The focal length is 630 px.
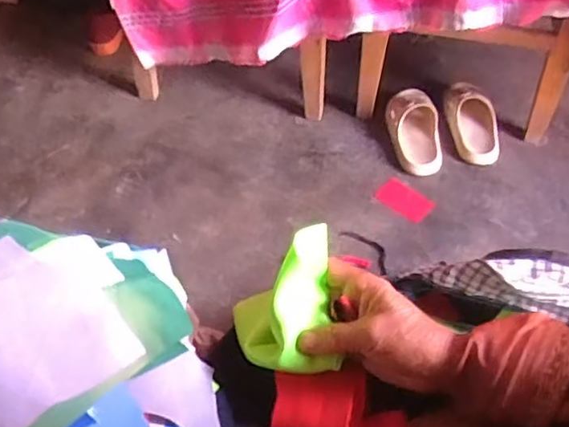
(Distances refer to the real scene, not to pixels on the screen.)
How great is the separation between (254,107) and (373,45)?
277 mm

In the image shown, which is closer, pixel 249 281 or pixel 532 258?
pixel 532 258

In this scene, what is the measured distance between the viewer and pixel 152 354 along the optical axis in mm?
409

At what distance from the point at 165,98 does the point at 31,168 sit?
297mm

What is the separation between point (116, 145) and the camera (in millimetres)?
1253

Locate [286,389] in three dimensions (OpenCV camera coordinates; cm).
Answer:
(0.1, 13.1, 46.1)

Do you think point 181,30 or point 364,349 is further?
point 181,30

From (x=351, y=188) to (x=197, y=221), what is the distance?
0.287 metres

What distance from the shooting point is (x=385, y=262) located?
106.9 centimetres

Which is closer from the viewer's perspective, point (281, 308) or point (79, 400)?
point (79, 400)

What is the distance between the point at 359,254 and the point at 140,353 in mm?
724

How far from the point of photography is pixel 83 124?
1284 millimetres

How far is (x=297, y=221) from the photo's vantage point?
111.2 cm

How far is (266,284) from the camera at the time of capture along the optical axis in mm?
1042

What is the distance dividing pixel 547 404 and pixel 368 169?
823 millimetres

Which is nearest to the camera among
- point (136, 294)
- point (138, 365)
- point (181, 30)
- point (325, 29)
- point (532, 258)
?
point (138, 365)

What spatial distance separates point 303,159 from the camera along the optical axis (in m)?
1.223

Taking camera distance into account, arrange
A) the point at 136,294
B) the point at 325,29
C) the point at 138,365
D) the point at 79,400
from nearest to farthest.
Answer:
1. the point at 79,400
2. the point at 138,365
3. the point at 136,294
4. the point at 325,29

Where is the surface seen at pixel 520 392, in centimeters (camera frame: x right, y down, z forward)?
(15.9, 12.1, 40.2)

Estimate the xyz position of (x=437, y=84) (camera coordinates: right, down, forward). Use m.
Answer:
(0.364, -0.303, 1.484)

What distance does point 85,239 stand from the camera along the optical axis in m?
0.429

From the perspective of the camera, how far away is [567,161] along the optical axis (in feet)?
3.902
